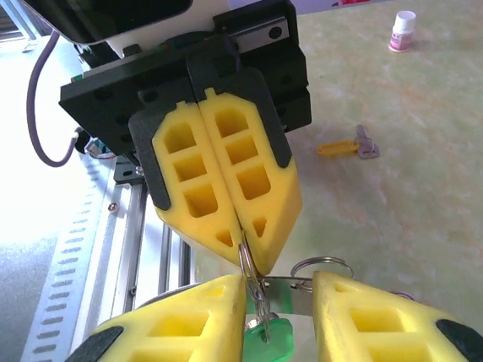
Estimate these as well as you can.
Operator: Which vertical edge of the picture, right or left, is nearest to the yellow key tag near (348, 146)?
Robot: right
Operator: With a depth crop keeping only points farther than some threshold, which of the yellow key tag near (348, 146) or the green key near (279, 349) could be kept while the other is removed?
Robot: the yellow key tag
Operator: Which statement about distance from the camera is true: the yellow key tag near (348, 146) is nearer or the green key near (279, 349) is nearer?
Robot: the green key is nearer
